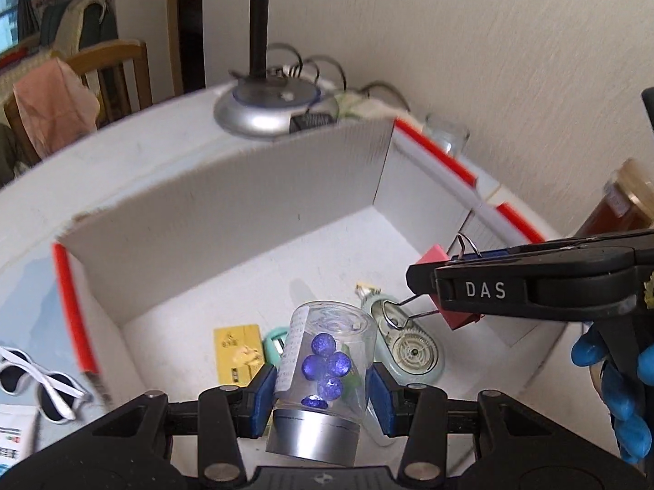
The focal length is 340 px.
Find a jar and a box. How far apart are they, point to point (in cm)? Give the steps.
Jar: pixel (319, 409), depth ≈ 12.5 cm
Box: pixel (347, 203), depth ≈ 32.9 cm
Difference in the image plane ≈ 13.3 cm
Depth difference = 32.9 - 12.5 = 20.4 cm
Straight-line distance = √(difference in the image plane² + depth difference²) = √(13.3² + 20.4²) = 24.4 cm
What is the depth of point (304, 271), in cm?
30.1
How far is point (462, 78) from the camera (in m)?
0.430
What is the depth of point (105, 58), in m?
0.664
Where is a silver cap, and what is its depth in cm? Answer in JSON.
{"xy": [299, 433], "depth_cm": 12.0}
